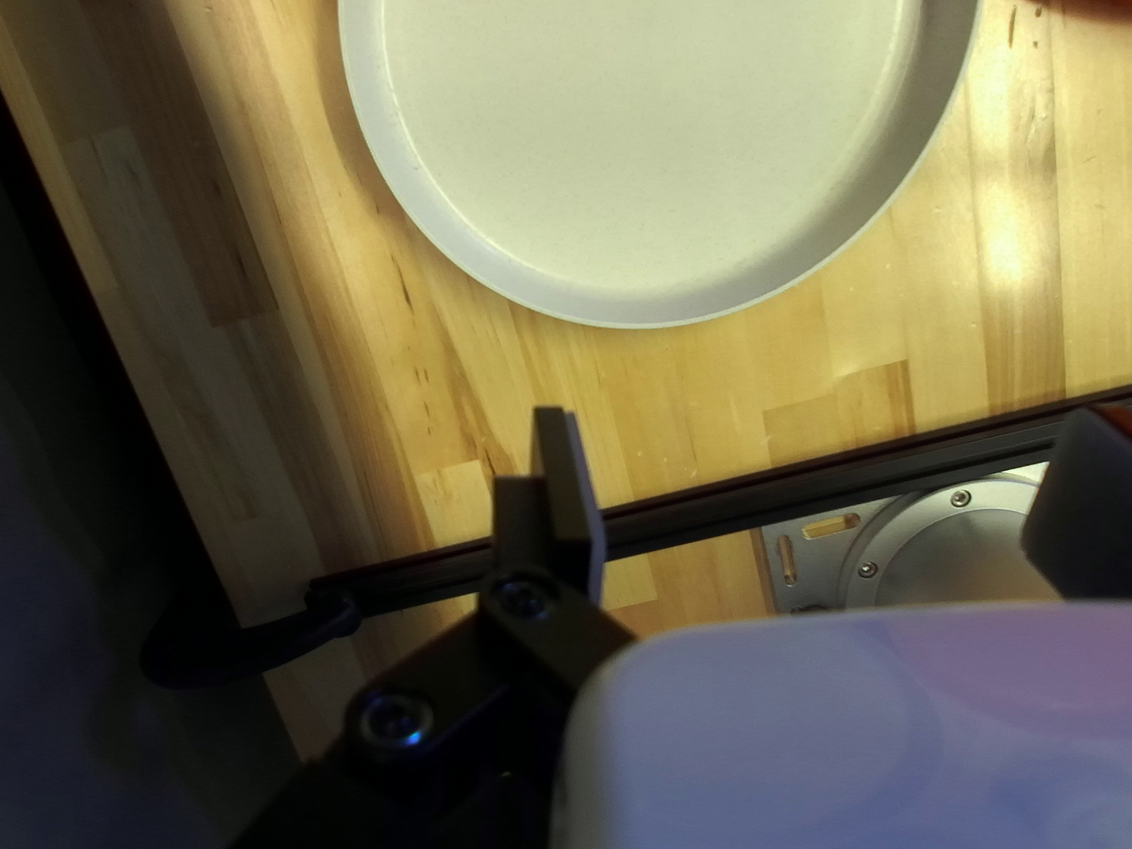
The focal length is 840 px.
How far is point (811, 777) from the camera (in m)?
0.065
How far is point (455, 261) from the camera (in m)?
0.364
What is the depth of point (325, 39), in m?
0.352
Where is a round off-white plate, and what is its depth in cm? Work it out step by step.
Position in the image: (642, 152)
Edges: (377, 163), (916, 163)
Apparent size = 916 − 377 = 539 px
Physical size ≈ 22.4 cm
Depth = focal length × physical size / apparent size = 840 × 22.4 / 539 = 34.9 cm
